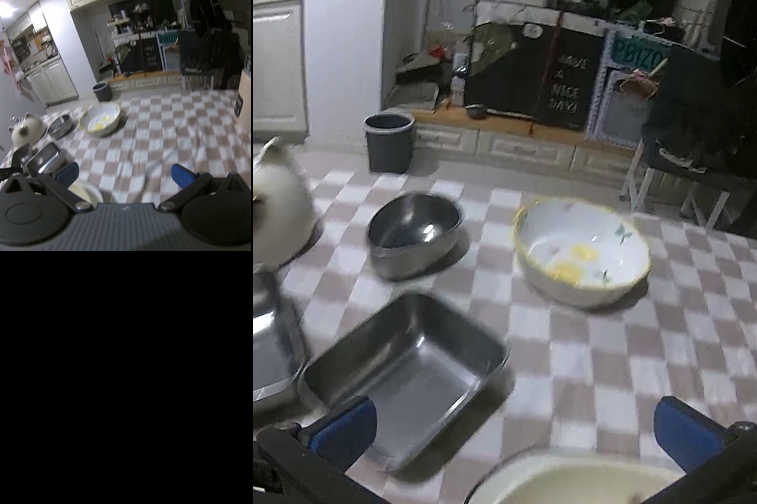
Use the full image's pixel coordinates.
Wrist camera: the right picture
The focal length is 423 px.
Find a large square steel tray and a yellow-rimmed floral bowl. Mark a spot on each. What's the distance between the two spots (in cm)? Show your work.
Large square steel tray: at (410, 370), depth ≈ 32.0 cm
Yellow-rimmed floral bowl: at (581, 252), depth ≈ 45.1 cm
Gap across the image ≈ 18.8 cm
Depth gap = 45.1 - 32.0 = 13.1 cm
Total distance = √(gap across the image² + depth gap²) = √(18.8² + 13.1²) = 22.9 cm
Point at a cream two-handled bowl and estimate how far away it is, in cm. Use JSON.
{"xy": [573, 477], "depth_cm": 22.3}
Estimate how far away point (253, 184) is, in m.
0.317
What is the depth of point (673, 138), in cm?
151.8
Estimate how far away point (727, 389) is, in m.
0.352
